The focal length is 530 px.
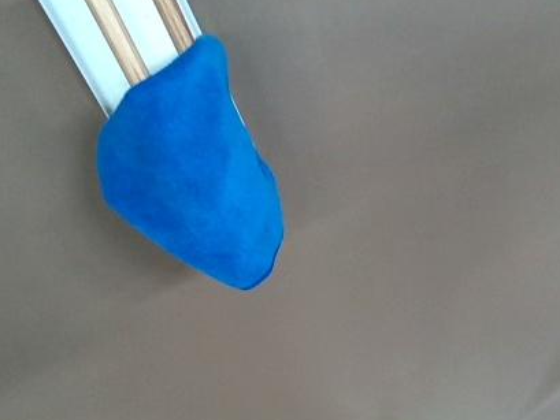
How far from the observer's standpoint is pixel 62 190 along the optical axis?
0.490 meters

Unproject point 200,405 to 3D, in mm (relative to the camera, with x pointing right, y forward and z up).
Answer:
(-88, 580, -217)

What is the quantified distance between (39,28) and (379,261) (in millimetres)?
397

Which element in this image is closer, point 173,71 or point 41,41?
point 173,71

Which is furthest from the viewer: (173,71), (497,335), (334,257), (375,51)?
(497,335)

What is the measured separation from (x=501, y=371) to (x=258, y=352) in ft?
1.205

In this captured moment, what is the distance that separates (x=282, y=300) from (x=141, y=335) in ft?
0.493

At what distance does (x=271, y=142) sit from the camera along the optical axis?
1.758 feet

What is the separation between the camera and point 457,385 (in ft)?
2.264

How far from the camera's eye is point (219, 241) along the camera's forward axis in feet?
1.288

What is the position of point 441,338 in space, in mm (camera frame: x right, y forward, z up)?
(210, 662, -167)

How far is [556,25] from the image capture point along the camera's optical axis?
1.971 ft

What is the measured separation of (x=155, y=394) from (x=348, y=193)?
0.297 m

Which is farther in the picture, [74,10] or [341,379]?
[341,379]

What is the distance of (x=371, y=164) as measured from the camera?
1.880 ft

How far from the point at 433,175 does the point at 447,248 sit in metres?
0.095

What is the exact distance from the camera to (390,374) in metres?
0.650

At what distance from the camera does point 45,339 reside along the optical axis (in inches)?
20.25

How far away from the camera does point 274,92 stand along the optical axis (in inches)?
20.68

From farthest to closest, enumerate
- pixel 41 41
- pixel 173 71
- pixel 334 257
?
1. pixel 334 257
2. pixel 41 41
3. pixel 173 71

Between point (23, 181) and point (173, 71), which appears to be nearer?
point (173, 71)

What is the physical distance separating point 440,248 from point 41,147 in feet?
1.423

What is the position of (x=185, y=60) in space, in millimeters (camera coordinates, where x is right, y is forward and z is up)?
(-63, 380, 101)
